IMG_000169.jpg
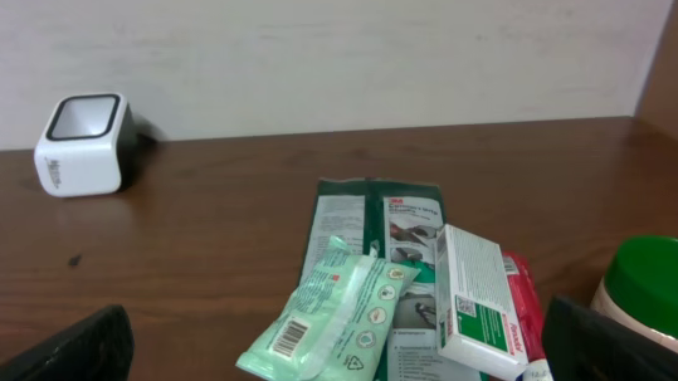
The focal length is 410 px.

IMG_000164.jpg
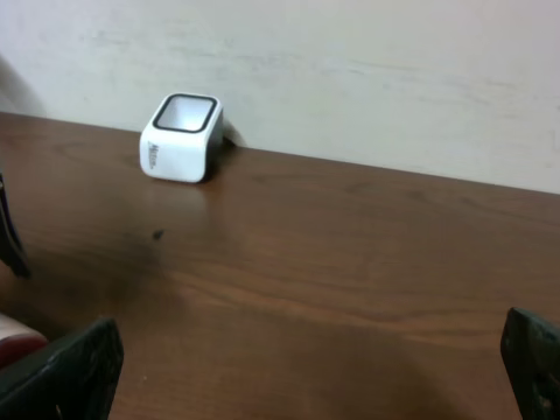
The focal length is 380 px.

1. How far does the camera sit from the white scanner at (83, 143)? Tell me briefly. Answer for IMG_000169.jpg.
Looks like 0.446 m.
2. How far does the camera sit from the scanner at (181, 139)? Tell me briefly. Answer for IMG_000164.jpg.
Close to 0.487 m.
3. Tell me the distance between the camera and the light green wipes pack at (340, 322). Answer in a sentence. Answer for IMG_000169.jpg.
The light green wipes pack at (340, 322) sits about 0.269 m away.
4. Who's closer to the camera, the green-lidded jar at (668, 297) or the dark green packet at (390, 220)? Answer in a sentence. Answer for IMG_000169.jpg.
That would be the green-lidded jar.
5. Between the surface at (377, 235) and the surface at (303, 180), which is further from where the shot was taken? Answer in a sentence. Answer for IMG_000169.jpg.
I'd go with the surface at (303, 180).
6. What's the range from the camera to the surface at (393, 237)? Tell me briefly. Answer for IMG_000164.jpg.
0.429 m from the camera.
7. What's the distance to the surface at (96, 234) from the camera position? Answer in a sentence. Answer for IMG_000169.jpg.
It's about 0.402 m away.
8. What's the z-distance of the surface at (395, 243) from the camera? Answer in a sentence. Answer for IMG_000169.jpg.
It's 0.366 m away.
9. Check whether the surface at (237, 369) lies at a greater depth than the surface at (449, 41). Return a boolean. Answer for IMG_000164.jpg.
False
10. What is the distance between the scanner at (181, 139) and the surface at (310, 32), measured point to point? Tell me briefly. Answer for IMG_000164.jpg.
Somewhere around 0.234 m.
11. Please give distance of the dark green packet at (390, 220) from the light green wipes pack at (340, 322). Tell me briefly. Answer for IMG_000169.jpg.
~0.149 m
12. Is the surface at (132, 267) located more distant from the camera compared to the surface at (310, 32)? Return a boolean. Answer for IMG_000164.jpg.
False
